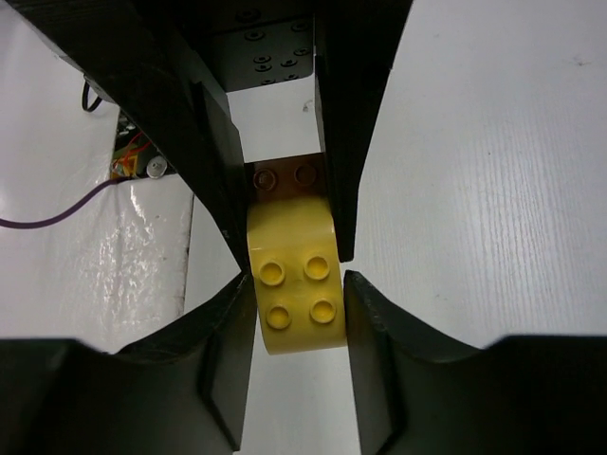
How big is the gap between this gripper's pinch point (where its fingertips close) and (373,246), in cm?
22.3

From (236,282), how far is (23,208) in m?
0.548

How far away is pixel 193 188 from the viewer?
0.121 meters

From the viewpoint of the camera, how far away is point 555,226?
319mm

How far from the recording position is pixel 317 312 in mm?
135

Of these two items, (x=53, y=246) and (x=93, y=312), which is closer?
(x=93, y=312)

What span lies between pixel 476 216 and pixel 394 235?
76 millimetres

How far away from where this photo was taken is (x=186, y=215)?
43.8 centimetres

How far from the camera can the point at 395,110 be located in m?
0.394

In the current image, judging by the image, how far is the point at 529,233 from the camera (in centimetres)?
32.4

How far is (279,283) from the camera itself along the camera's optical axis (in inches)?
5.26

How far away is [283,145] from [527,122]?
0.808 ft

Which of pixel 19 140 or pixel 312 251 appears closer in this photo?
pixel 312 251

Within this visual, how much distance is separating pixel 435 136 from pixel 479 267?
0.136 metres

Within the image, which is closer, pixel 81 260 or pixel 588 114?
pixel 588 114

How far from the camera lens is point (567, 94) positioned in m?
0.347

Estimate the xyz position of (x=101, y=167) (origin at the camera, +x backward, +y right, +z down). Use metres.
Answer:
(-0.503, -0.268, -0.080)

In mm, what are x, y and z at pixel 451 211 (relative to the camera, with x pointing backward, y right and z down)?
(-348, 142, -13)

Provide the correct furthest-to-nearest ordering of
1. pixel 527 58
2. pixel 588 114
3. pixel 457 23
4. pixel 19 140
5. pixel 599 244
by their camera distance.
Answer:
pixel 19 140
pixel 457 23
pixel 527 58
pixel 588 114
pixel 599 244

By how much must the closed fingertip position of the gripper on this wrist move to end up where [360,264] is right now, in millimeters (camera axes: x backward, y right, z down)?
(-211, 58, 17)

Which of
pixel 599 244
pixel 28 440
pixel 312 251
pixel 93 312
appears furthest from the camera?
pixel 93 312

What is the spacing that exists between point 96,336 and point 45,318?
86mm

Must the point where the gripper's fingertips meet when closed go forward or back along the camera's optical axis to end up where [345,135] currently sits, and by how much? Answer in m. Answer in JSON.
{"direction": "back", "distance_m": 0.037}

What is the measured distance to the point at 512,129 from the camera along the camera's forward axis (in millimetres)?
353

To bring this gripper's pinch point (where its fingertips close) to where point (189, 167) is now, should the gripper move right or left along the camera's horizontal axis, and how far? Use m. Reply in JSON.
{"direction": "left", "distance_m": 0.034}

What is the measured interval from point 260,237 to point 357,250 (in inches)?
9.56

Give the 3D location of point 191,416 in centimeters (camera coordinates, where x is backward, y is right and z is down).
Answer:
(-6.4, -1.9, 3.3)
